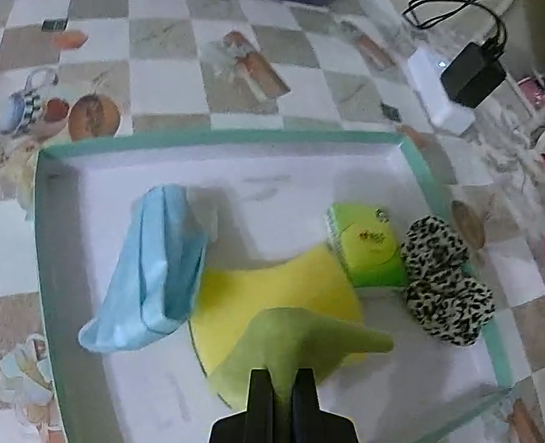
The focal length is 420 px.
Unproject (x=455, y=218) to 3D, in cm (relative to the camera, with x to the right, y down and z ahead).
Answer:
(17.2, -0.6, 36.8)

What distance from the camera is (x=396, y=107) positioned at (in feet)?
1.37

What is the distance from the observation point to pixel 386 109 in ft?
1.34

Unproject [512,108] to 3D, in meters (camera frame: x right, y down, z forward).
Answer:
(0.365, -0.184, 0.555)

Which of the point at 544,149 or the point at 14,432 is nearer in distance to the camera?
the point at 14,432

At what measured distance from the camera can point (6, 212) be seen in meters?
0.23

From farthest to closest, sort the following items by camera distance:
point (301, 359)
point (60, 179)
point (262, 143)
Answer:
point (262, 143) → point (60, 179) → point (301, 359)

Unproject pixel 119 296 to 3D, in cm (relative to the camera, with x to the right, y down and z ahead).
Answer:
(-7.1, 3.3, 18.2)

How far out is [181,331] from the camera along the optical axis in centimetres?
23.2

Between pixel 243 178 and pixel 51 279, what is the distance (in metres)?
0.15

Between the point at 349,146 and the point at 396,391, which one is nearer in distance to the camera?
the point at 396,391

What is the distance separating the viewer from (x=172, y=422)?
0.669ft

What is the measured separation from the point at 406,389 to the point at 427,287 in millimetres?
74

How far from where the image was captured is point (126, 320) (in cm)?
17.2

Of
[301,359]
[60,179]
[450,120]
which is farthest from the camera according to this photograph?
[450,120]

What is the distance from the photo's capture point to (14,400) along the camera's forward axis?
0.18m

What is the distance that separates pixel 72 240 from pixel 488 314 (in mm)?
286

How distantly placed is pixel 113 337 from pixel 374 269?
171 millimetres

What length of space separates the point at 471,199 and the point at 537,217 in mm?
121

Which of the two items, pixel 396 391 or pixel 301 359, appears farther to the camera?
pixel 396 391

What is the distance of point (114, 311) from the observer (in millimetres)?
179

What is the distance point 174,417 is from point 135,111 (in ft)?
0.72

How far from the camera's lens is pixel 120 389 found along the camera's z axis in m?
0.20
